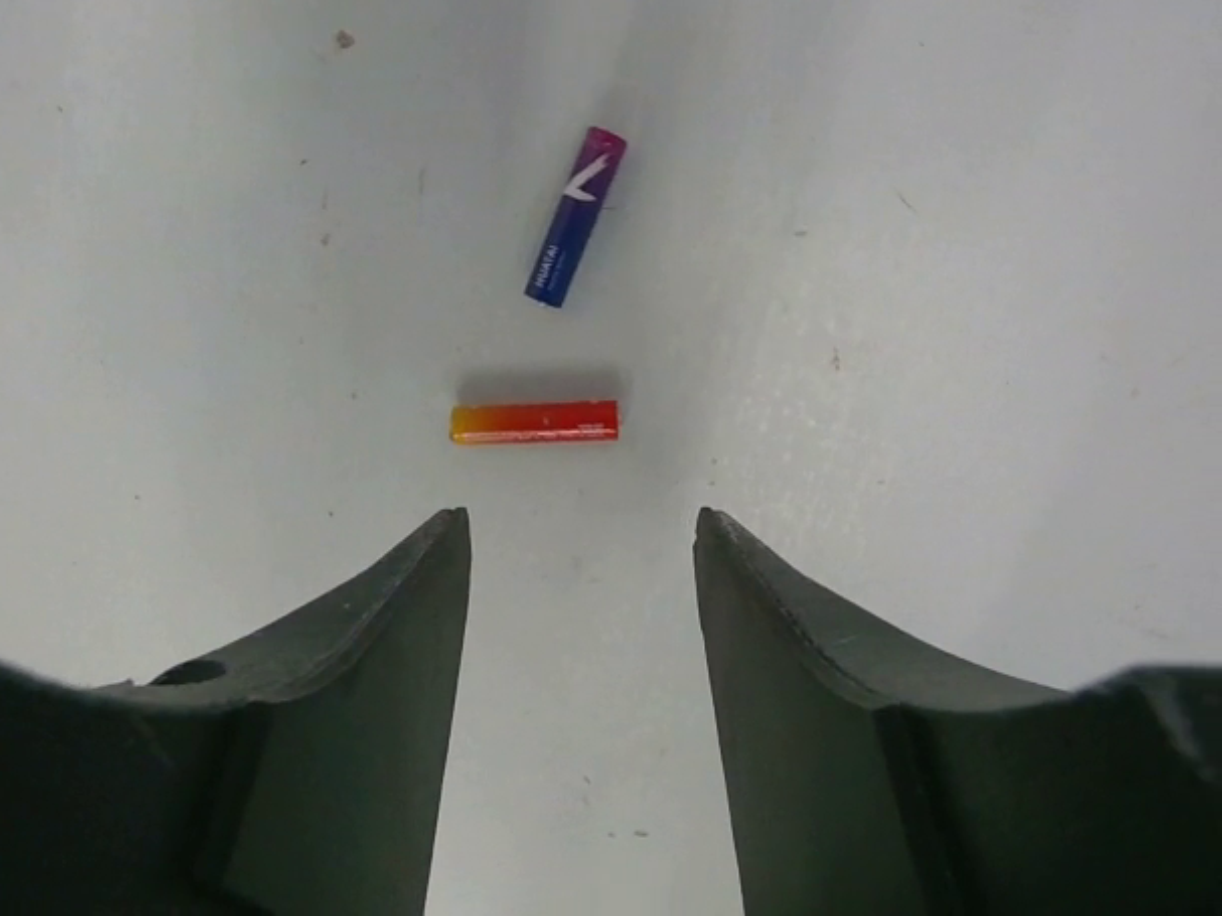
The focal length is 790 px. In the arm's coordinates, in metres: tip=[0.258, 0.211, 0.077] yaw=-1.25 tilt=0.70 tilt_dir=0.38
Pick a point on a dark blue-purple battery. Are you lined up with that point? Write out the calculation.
Dark blue-purple battery: pixel (602, 151)
Going straight down, the gripper lands at: (596, 455)
Offset right in the picture ~ 0.003 m
Offset up in the picture ~ 0.075 m
Picture right, in the arm's axes = (cos(yaw), sin(yaw)) = (cos(-1.25), sin(-1.25)) = (0.315, -0.949)
Picture up, in the arm's axes = (-sin(yaw), cos(yaw)) = (0.949, 0.315)
Move = offset right * picture right + offset up * picture up = 0.003 * (0.315, -0.949) + 0.075 * (0.949, 0.315) = (0.072, 0.021) m
Goal = tip + move = (0.258, 0.211) + (0.072, 0.021) = (0.330, 0.232) m
Distance to move = sqrt(0.072**2 + 0.021**2) = 0.075 m
Lined up (within 0.02 m)? 0.075 >= 0.02, so no
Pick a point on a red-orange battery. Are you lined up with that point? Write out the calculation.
Red-orange battery: pixel (530, 421)
Going straight down, the gripper lands at: (596, 455)
Offset right in the picture ~ -0.016 m
Offset up in the picture ~ 0.011 m
Picture right, in the arm's axes = (cos(yaw), sin(yaw)) = (cos(-1.25), sin(-1.25)) = (0.315, -0.949)
Picture up, in the arm's axes = (-sin(yaw), cos(yaw)) = (0.949, 0.315)
Move = offset right * picture right + offset up * picture up = -0.016 * (0.315, -0.949) + 0.011 * (0.949, 0.315) = (0.005, 0.019) m
Goal = tip + move = (0.258, 0.211) + (0.005, 0.019) = (0.263, 0.230) m
Distance to move = sqrt(0.005**2 + 0.019**2) = 0.01965 m
Lined up (within 0.02 m)? 0.01965 < 0.02, so yes
